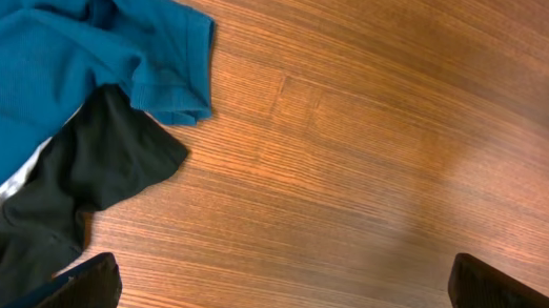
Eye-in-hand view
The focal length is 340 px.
Input: What distance is the spot at pixel (7, 213) from the camera at?
1) 0.24 meters
2) 0.12 meters
Output: 1
Input: Along the viewing direction, how far away is the spot at pixel (348, 9)?
1) 0.17 meters
2) 0.32 meters
3) 0.61 meters
4) 0.09 meters
Output: 2
Input: Give me the depth of the spot at pixel (149, 159).
1) 0.59 meters
2) 0.13 meters
3) 0.27 meters
4) 0.06 meters
Output: 3
Input: Please determine how far apart the spot at pixel (319, 25) and the spot at pixel (149, 159) are.
1) 0.27 meters
2) 0.19 meters
3) 0.13 meters
Output: 2
Input: Are the camera and the spot at pixel (436, 170) less than 0.2 meters apart?
1) No
2) Yes
Output: 1
Input: Camera-to-spot at pixel (365, 99) range?
1) 0.33 meters
2) 0.07 meters
3) 0.15 meters
4) 0.03 meters
Output: 1
Input: The spot at pixel (7, 213) and the spot at pixel (348, 9): distance?
1) 0.04 meters
2) 0.08 meters
3) 0.32 meters
4) 0.16 meters
Output: 3
Input: Please tell me the depth of the spot at pixel (277, 130) as seen from the camera.
1) 0.31 meters
2) 0.17 meters
3) 0.10 meters
Output: 1
